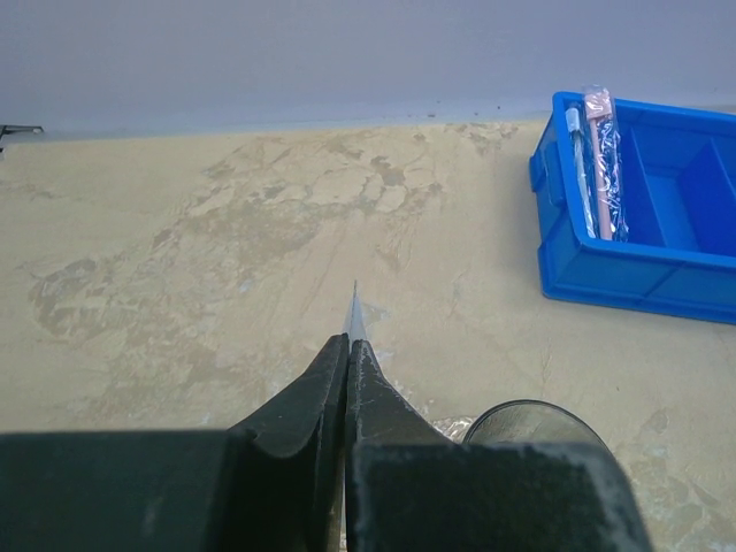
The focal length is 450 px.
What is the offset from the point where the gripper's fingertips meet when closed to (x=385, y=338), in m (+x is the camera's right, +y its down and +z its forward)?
(0.017, 0.025, 0.227)

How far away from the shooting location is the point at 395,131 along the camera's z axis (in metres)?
0.52

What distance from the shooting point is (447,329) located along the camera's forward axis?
384mm

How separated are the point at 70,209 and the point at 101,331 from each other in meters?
0.15

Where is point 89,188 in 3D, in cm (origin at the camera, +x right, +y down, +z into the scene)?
(-28.5, -9.1, 44.3)

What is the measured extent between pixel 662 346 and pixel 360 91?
41.2 cm

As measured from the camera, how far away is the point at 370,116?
54.3 centimetres

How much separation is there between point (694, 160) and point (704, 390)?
0.26 m

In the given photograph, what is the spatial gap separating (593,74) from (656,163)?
15.0 cm

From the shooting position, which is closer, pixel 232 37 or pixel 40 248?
pixel 40 248

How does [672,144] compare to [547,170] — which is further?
[672,144]

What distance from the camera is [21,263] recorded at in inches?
15.30

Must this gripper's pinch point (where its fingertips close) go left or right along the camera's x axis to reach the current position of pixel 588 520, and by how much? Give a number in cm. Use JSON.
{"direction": "right", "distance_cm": 2.3}

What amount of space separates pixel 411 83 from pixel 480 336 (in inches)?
12.57

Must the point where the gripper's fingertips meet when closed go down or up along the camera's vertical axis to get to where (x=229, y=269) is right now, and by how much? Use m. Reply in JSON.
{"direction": "up", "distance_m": 0.033}

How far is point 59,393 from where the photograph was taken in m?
0.33

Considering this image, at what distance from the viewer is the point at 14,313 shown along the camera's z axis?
0.36m

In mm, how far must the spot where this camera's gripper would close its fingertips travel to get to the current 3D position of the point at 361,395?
52

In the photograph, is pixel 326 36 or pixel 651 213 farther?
pixel 326 36

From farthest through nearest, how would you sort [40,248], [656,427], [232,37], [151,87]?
[151,87]
[232,37]
[40,248]
[656,427]

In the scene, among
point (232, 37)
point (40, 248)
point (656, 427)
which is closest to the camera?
point (656, 427)

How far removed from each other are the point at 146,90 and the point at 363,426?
527 mm

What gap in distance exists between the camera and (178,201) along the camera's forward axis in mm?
440

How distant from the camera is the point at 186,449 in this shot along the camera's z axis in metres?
0.03

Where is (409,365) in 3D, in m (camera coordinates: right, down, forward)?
(0.028, 0.069, 0.364)

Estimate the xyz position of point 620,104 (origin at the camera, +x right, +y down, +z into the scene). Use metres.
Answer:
(0.243, -0.174, 0.440)

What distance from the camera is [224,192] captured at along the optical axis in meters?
0.45
